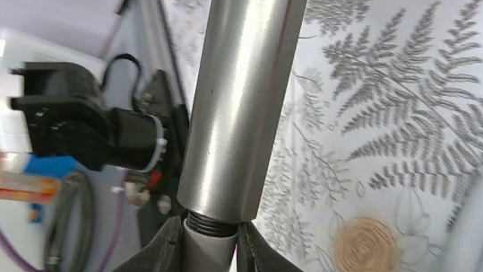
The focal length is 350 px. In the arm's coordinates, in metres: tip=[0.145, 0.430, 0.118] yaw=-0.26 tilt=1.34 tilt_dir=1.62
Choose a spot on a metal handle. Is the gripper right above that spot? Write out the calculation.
Metal handle: at (245, 86)
Going straight down, the gripper lands at: (344, 244)
Gap right in the image ≈ 0.047 m (measured parallel to the ground, though from here the point appears left of the landing spot)
Gap up in the image ≈ 0.035 m
Image right, in the arm's axes = (cos(yaw), sin(yaw)) = (cos(-0.26), sin(-0.26)) = (0.966, -0.257)
Image up, in the arm's axes = (-sin(yaw), cos(yaw)) = (0.257, 0.966)
Move = gap right * image right + gap up * image up = 0.047 * (0.966, -0.257) + 0.035 * (0.257, 0.966) = (0.054, 0.022) m
Goal = tip + move = (0.145, 0.430) + (0.054, 0.022) = (0.199, 0.452) m
Length of the move = sqrt(0.054^2 + 0.022^2) = 0.058 m
Lined up (within 0.02 m)? 0.058 >= 0.02, so no
